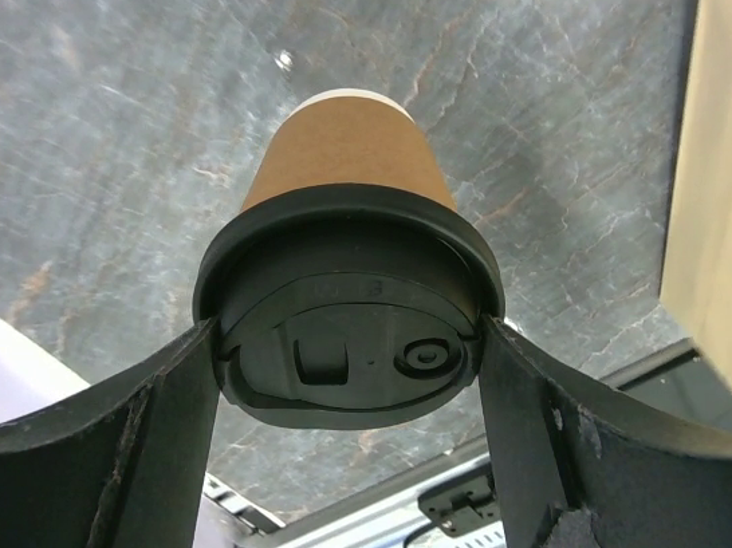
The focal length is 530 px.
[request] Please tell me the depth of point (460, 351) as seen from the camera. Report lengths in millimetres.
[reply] 145 millimetres
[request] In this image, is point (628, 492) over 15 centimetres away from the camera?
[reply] No
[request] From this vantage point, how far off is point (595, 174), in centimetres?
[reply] 33.0 centimetres
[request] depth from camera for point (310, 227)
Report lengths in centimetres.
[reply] 13.0 centimetres
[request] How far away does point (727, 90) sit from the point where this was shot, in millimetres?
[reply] 265 millimetres
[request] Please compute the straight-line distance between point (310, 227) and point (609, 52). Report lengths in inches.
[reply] 9.8 inches
